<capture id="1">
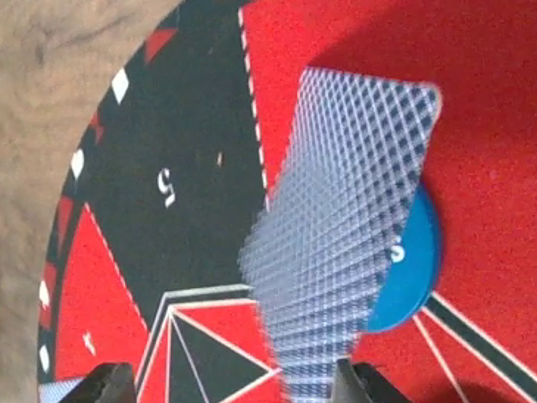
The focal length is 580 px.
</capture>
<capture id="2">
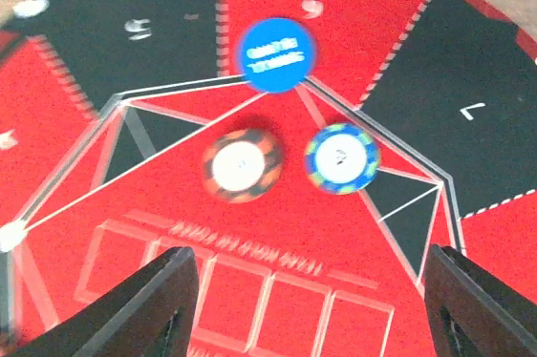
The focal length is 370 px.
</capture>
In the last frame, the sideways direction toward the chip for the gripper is right.
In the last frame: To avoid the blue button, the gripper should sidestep right.
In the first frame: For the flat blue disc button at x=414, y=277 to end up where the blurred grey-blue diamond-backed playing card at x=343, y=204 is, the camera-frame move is 0.015 m left, 0.018 m up and 0.012 m forward.
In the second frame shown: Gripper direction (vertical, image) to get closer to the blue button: up.
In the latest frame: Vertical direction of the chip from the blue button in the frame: down
